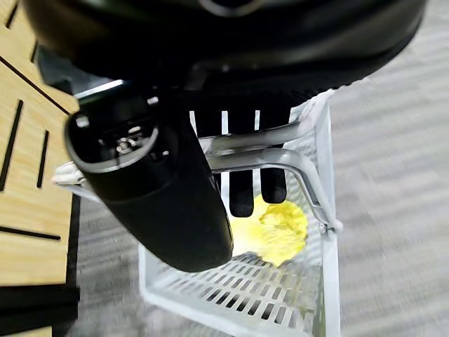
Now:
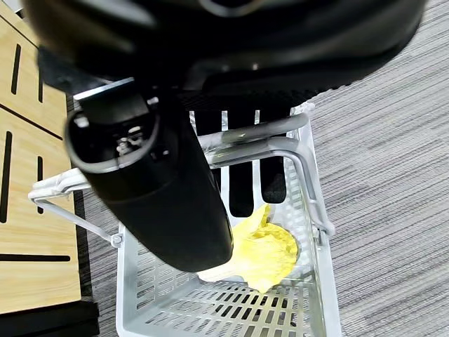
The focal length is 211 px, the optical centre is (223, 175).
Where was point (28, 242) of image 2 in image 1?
[23, 216]
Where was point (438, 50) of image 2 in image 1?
out of view
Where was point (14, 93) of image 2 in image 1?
[32, 61]
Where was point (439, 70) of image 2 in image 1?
out of view
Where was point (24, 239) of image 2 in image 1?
[19, 212]
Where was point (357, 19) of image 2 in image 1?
on the gripper
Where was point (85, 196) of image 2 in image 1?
hidden
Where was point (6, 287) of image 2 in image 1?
out of view
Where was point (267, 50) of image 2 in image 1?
on the gripper
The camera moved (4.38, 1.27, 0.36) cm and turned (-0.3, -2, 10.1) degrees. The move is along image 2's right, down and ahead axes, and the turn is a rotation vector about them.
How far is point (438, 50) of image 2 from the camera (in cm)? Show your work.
In image 1: out of view, so can't triangulate
Depth ≈ 66.9 cm
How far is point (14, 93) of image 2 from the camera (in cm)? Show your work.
In image 1: (32, 61)
Lens distortion: small
Corrected for the turn = (32, 61) rotated by (0.3, 2, -10.1) degrees = (28, 97)
Shift in x = 28 - 14 = 14 px
Pixels from centre = 28 - 223 = -195 px
Depth = (focal length * move right - pixels from centre * move ahead) / shift = (211 * 4.38 - (-195) * 0.36) / 14 = (924.18 - (-70.2)) / 14 = 994.38 / 14 = 71.0 cm
